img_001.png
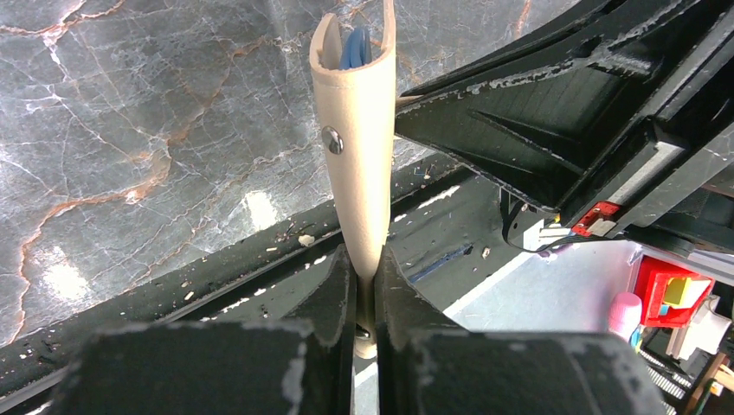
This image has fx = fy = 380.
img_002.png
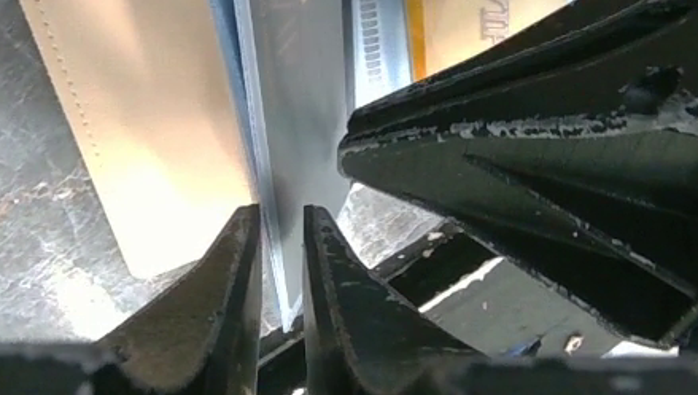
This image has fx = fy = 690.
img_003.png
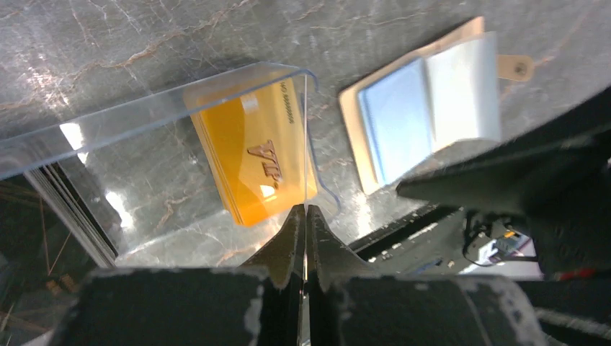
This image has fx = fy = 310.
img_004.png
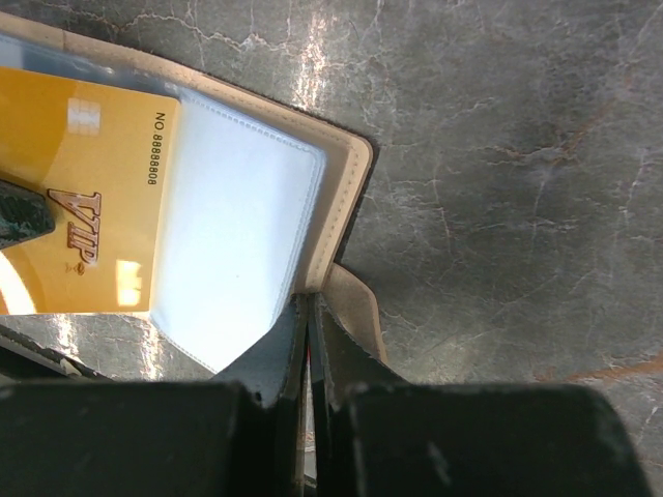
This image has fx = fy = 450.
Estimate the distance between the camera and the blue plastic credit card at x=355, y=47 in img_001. Estimated at 0.091 m.
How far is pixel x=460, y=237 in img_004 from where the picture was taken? About 0.129 m.
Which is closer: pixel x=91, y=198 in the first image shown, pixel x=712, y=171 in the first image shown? The nearer one is pixel x=712, y=171 in the first image shown.
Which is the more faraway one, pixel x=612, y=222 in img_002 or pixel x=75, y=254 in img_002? That's pixel x=75, y=254 in img_002.
